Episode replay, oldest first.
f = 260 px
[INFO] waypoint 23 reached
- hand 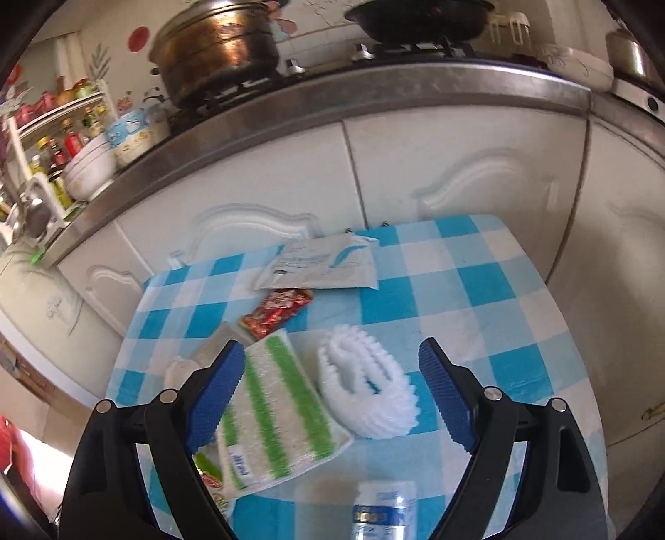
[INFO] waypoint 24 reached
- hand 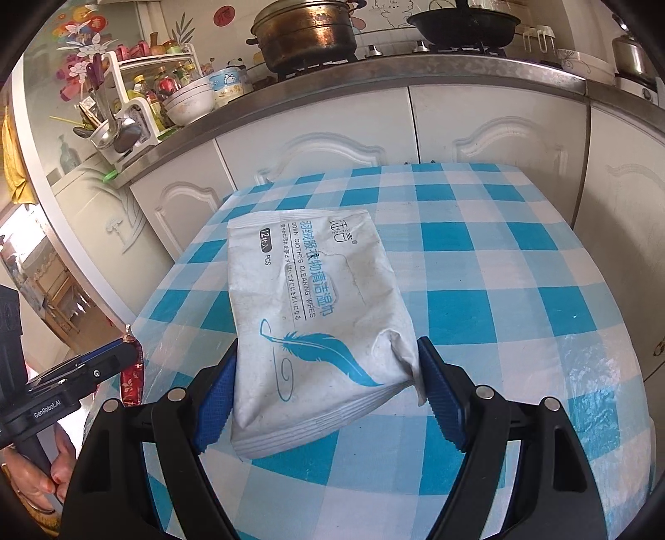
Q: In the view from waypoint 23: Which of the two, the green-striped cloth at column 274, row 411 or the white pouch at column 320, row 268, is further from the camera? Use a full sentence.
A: From the camera's viewpoint, the farther of the green-striped cloth at column 274, row 411 and the white pouch at column 320, row 268 is the white pouch.
